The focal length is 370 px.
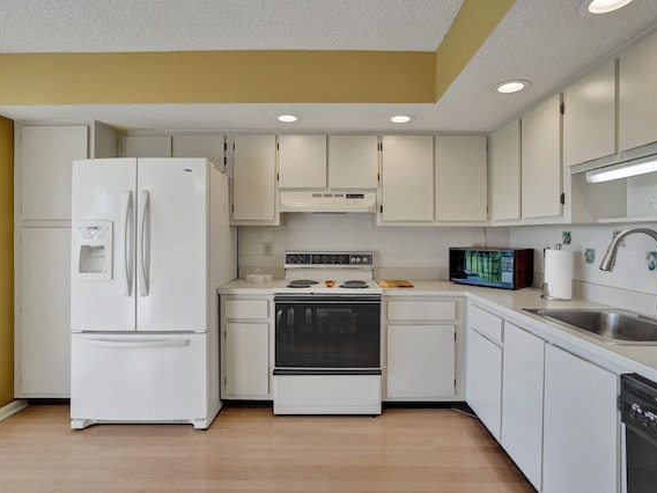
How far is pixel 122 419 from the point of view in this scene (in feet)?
8.11

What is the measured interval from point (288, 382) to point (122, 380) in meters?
1.09

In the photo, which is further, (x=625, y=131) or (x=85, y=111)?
(x=85, y=111)

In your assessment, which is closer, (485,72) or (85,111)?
(485,72)

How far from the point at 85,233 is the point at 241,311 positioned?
1.14m

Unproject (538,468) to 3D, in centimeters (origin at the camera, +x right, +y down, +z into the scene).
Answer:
(96, 101, 170)

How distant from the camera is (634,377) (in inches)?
45.3

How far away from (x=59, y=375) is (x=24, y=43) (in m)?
2.24

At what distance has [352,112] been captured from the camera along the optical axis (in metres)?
2.57

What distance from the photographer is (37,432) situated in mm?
2453

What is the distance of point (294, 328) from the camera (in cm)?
266

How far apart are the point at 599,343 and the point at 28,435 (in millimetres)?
3212

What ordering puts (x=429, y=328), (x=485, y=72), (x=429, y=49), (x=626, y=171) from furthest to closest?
(x=429, y=328), (x=429, y=49), (x=485, y=72), (x=626, y=171)

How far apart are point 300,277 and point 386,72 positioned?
5.64 feet

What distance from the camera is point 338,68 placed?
235 cm

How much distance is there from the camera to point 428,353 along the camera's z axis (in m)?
2.72

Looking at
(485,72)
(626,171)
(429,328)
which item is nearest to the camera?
(626,171)

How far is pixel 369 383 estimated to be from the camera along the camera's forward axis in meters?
2.64

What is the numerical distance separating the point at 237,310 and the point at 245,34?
5.88 feet

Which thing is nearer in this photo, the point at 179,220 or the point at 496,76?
the point at 496,76

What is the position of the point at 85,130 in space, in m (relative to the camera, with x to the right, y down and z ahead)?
(-1.78, -0.85, 2.75)

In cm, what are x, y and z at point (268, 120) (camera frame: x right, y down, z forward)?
(-44, -93, 277)

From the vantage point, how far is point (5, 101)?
2426 mm
